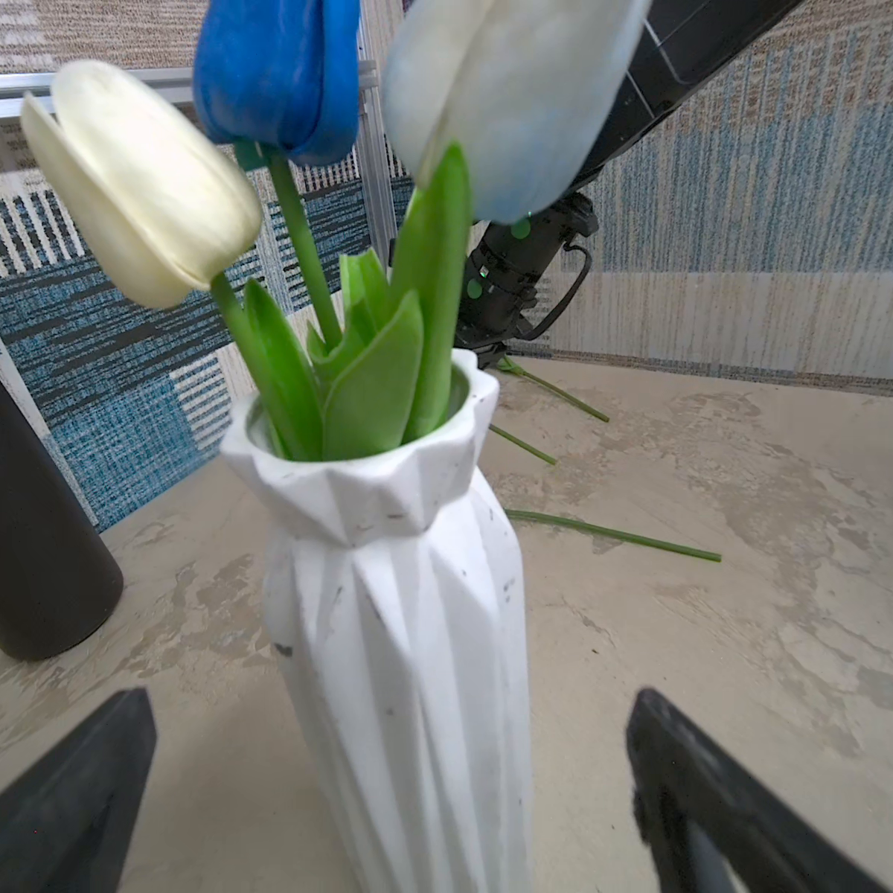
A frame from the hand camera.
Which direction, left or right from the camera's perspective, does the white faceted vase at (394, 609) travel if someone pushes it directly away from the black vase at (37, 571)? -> Right
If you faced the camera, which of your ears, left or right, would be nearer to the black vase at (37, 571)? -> Right
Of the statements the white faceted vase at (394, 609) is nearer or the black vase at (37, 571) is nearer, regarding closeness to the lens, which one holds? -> The white faceted vase is nearer
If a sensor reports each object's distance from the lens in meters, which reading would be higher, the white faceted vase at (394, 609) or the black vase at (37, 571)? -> The black vase
